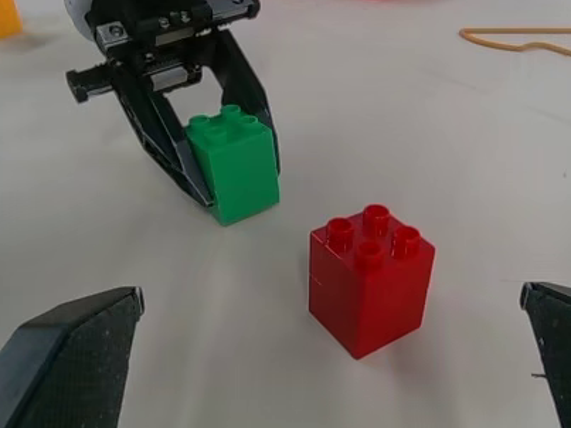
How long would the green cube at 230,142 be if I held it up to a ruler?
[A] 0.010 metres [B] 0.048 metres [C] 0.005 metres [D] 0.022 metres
[B]
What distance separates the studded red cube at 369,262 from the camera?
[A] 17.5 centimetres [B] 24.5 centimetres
[A]
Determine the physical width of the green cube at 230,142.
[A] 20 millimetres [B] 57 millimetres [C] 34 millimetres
[C]
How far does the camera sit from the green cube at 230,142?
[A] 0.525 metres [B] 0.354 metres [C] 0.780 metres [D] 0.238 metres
[D]
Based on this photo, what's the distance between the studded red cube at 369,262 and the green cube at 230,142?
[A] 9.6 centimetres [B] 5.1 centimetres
[A]
